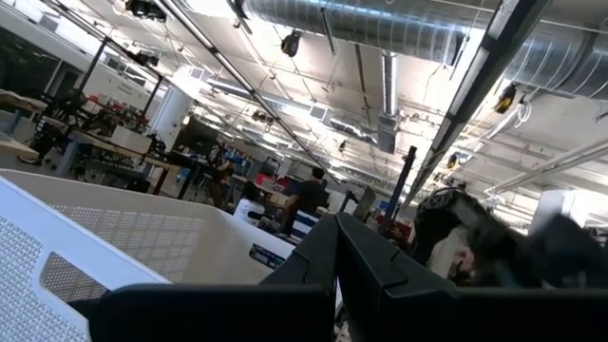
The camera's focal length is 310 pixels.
Question: camera to point (193,85) distance pls
A: 531.1 cm
B: 343.7 cm
Answer: A

Question: Please estimate how far point (426,116) lies from point (151,209).
A: 384.2 cm
B: 539.8 cm
Answer: A

Question: Between point (352,233) and point (151,209), which is further from where the shot was taken?
A: point (352,233)
B: point (151,209)
Answer: B

